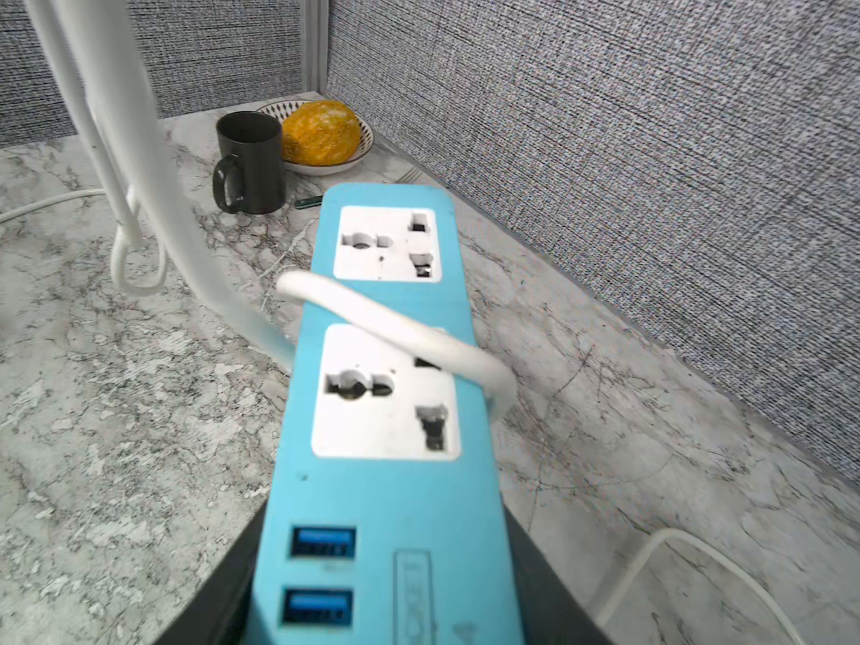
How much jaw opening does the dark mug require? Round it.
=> 8cm or so.
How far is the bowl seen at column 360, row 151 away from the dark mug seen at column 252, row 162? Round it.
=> Best guess: 20cm.
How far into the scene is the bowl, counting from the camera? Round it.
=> The bowl sits about 61cm away.
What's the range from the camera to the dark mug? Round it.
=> About 47cm from the camera.
